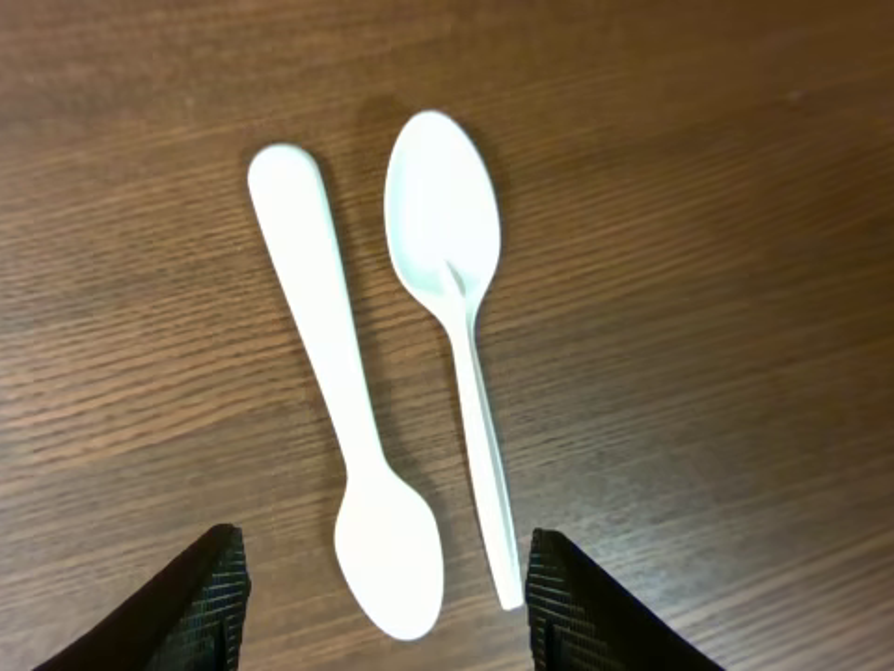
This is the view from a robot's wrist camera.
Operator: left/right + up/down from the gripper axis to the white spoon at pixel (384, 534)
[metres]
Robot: Move 0.001 metres to the left and 0.069 metres down.
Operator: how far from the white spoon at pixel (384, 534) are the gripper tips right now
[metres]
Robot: Estimated at 0.105 metres.
